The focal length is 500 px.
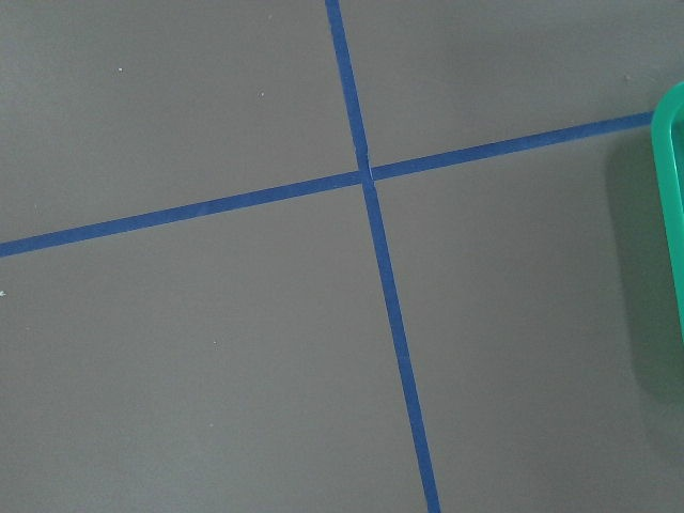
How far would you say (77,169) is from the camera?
0.387 meters

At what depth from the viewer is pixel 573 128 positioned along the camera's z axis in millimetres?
392

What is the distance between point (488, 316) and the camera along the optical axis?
396 millimetres

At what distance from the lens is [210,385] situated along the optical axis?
1.297 feet

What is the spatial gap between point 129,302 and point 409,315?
0.222 m

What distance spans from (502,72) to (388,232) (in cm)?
15.4

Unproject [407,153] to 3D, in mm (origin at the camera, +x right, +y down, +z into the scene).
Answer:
(52, -83, 391)

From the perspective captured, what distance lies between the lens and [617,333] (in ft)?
1.300

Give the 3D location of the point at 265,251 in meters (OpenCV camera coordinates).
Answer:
(-0.060, -0.005, 0.392)

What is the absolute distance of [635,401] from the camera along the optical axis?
39.8 centimetres

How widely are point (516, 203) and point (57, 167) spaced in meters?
0.362

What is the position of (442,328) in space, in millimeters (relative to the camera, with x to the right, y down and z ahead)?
(81, 56, 396)

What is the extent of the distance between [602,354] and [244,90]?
1.157 ft

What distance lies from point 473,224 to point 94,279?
11.89 inches

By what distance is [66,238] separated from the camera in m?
0.388

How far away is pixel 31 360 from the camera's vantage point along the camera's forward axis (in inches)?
15.40

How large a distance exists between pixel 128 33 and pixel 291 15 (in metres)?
0.127

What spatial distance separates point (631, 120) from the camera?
39.2 centimetres
